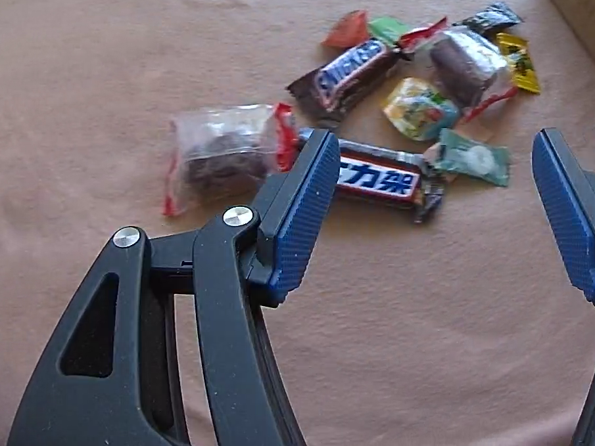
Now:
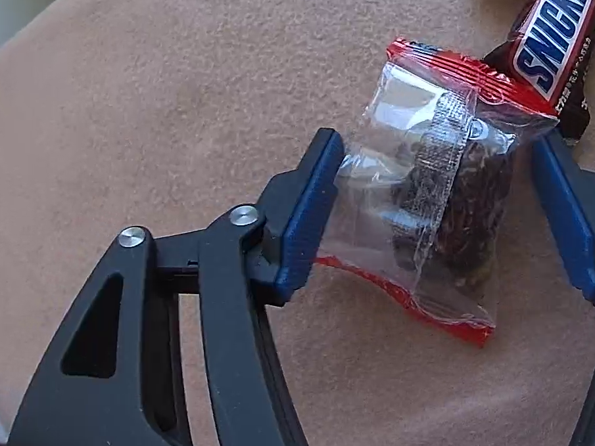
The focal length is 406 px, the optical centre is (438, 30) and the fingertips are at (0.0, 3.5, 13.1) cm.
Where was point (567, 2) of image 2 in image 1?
[354, 60]
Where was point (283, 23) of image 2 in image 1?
[220, 30]
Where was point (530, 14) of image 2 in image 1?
[333, 60]
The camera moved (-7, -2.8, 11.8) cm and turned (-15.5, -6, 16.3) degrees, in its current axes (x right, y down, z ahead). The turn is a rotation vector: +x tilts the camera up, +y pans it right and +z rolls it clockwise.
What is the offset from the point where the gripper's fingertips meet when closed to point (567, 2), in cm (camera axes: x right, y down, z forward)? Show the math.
In image 1: (354, 60)
Lens distortion: small
With the camera's turn undone = (354, 60) rotated by (15.5, 6, -16.3) degrees = (393, -33)
Disparity in x = 393 − 567 = -174 px
Pixels from centre = 393 − 438 = -45 px
Depth = (focal length × move right − pixels from centre × move ahead) / disparity = (406 × (-7) − (-45) × 11.8) / (-174) = (-2842 − (-531)) / (-174) = -2311 / (-174) = 13.3 cm
Right of the camera ≈ 4.4 cm
Down from the camera ≈ -1.0 cm
From the fingertips = (right, down, depth) − fingertips = (4.4, -1.0, 13.3) − (0.0, 3.5, 13.1) = (4.4, -4.5, 0.2) cm
Would closing now pinch that exact spot? no
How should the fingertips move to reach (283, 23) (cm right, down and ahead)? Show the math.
In image 1: (220, 30)
Lens distortion: too large to triangulate
Depth by eye ≈ 15.0 cm
Right of the camera ≈ -6.0 cm
Down from the camera ≈ -0.3 cm
From the fingertips = (right, down, depth) − fingertips = (-6.0, -0.3, 15.0) − (0.0, 3.5, 13.1) = (-6.0, -3.8, 1.9) cm
Would closing now pinch that exact spot? no
